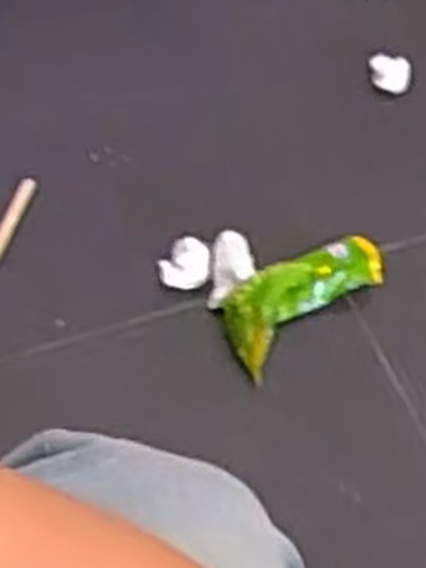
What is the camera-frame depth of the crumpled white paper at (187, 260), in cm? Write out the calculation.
Edge pixels: (186, 235), (186, 291)
True size across the line of sight ≈ 5.1 cm
Size in pixels = 291 − 235 = 56 px
Focal length ≈ 1170 px
Depth = focal length × true size / size in pixels = 1170 × 5.1 / 56 = 106.6 cm
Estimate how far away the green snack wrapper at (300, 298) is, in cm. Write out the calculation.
Edge pixels: (232, 351), (371, 240)
True size across the line of sight ≈ 15.9 cm
Size in pixels = √((371 − 232)² + (351 − 240)²) = 178 px
Depth = focal length × true size / size in pixels = 1170 × 15.9 / 178 = 104.5 cm
